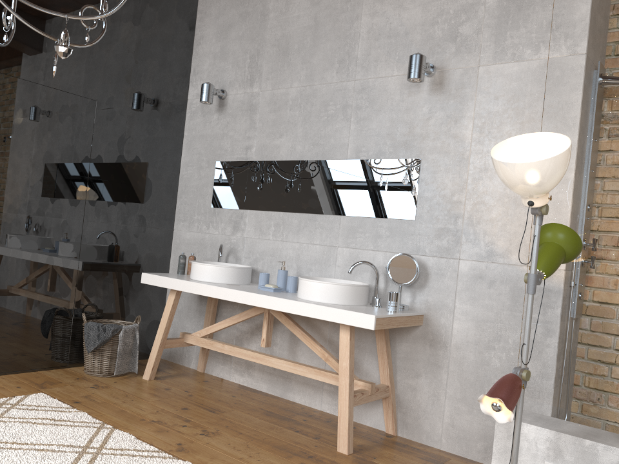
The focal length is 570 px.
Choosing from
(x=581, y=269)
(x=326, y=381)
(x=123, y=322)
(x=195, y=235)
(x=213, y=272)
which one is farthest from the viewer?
(x=195, y=235)

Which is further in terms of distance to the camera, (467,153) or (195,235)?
(195,235)

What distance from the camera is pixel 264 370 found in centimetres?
415

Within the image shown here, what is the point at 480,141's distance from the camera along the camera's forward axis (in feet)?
10.8

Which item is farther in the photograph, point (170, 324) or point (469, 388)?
point (170, 324)

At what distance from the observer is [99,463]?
8.48 feet

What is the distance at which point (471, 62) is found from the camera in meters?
3.37

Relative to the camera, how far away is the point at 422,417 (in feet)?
11.0

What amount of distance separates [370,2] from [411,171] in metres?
1.22

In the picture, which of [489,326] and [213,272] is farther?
[213,272]

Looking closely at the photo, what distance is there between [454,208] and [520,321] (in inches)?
29.1

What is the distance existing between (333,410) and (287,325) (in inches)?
25.5

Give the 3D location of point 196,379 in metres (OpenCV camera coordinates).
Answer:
(-0.85, 1.11, 4.30)

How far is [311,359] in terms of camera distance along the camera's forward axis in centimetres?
390

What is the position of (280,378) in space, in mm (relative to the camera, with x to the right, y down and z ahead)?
(-204, 1042, 4051)

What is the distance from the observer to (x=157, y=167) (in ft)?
15.5

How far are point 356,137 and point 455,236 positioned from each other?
98 centimetres

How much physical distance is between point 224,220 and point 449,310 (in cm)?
200

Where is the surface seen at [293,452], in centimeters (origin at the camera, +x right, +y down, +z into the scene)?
(-9, 116, 300)

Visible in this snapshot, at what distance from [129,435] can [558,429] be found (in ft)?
6.76

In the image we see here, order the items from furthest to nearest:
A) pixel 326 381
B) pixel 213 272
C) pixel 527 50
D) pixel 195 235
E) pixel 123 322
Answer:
1. pixel 195 235
2. pixel 123 322
3. pixel 213 272
4. pixel 326 381
5. pixel 527 50

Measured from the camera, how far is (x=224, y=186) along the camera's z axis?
4.55 m

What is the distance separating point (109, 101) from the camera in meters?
4.36
